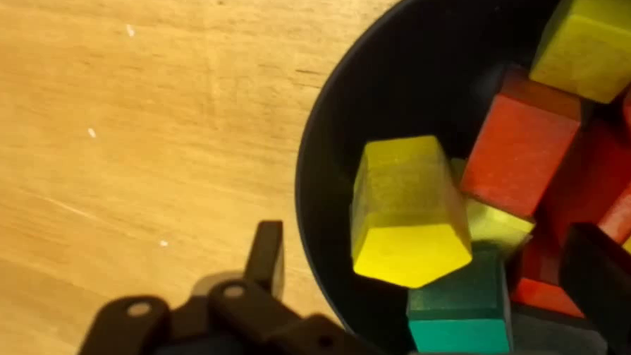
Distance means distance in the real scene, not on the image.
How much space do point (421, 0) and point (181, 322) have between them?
0.100 meters

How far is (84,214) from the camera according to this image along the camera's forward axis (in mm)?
338

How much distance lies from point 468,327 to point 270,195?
0.432ft

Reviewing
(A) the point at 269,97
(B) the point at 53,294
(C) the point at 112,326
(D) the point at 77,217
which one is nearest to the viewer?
(C) the point at 112,326

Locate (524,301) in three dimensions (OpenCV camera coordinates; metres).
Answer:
(0.076, 0.045, 0.185)

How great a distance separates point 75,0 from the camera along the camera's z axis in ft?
0.849

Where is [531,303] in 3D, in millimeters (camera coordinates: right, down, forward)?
(79, 46, 184)

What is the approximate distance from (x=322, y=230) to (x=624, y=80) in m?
0.106

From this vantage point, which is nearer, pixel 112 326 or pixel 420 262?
pixel 112 326

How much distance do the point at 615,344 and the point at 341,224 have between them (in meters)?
0.097

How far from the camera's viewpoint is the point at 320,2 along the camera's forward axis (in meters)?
0.210

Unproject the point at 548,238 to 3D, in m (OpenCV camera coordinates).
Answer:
(0.086, 0.022, 0.186)

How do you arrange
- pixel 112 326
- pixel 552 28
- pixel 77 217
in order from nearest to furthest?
1. pixel 112 326
2. pixel 552 28
3. pixel 77 217

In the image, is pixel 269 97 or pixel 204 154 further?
pixel 204 154

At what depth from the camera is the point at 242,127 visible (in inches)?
10.03

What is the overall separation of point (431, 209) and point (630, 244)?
2.88 inches

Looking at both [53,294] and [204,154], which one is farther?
[53,294]

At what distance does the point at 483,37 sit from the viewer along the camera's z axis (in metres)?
0.180

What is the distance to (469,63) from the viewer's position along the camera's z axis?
0.618ft

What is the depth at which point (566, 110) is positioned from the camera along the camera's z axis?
157mm

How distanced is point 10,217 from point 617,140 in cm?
37.7

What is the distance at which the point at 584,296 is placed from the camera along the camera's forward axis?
143mm

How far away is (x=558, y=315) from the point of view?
0.597 feet
